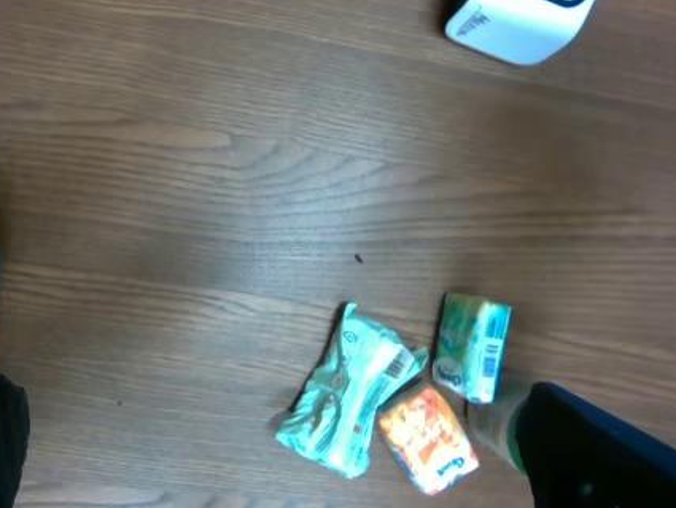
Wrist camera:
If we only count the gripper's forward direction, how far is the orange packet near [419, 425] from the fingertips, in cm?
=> Looks like 22.3 centimeters.
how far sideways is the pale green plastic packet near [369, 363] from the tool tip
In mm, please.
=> Should be 78 millimeters right.
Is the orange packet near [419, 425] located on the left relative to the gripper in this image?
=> no
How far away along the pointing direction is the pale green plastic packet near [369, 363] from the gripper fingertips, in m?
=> Approx. 0.238 meters.
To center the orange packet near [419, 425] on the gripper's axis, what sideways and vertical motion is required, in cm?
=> It's 11.9 centimeters right and 24.9 centimeters down in the gripper's frame.
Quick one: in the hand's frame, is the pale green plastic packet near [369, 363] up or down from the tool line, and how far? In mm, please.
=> It's 199 millimeters down.
